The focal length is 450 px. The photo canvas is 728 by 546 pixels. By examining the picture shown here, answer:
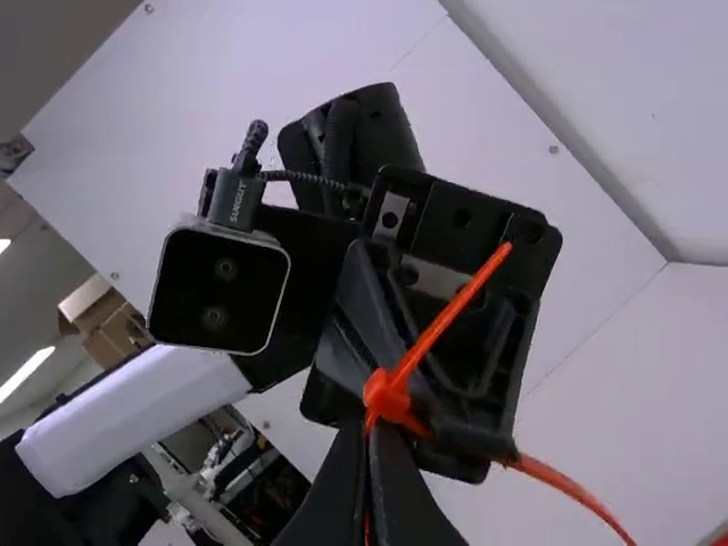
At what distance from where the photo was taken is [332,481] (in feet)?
0.215

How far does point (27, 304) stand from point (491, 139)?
3347 mm

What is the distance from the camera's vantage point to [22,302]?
294.8 centimetres

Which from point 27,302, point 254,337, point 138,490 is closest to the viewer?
point 254,337

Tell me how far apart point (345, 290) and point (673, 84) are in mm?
626

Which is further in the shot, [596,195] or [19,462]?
[596,195]

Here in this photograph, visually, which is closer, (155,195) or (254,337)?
(254,337)

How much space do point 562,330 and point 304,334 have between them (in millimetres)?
762

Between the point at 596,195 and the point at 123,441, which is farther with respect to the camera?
the point at 596,195

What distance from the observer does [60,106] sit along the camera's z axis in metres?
0.786

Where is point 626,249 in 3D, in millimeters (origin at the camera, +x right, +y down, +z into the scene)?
(482, -53, 819)

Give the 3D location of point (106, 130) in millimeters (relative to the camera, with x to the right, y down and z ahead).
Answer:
(-462, -264, 788)

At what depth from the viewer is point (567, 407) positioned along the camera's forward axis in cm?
71.8

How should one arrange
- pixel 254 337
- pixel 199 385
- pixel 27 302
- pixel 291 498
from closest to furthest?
pixel 254 337 → pixel 199 385 → pixel 291 498 → pixel 27 302

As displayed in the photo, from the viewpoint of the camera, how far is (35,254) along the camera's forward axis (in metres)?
2.776

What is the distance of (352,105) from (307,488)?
5.998 feet

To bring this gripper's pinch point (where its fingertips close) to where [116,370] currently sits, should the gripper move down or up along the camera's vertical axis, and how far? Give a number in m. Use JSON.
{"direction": "down", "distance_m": 0.029}

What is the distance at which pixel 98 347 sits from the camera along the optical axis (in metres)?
2.551

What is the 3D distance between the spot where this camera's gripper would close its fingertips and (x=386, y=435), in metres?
0.016

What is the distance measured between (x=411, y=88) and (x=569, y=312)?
0.499 metres

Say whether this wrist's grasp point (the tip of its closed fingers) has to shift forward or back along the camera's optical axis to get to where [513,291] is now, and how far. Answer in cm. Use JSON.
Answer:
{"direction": "forward", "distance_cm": 5.1}

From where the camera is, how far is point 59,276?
2972 mm

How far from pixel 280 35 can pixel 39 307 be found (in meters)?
3.183

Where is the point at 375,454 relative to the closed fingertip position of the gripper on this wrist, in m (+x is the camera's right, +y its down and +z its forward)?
(0.001, -0.006, -0.021)

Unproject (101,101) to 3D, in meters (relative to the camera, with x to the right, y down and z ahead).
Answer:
(-0.467, -0.313, 0.783)

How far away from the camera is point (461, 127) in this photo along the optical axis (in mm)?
796

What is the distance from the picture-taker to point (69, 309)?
256.3 centimetres
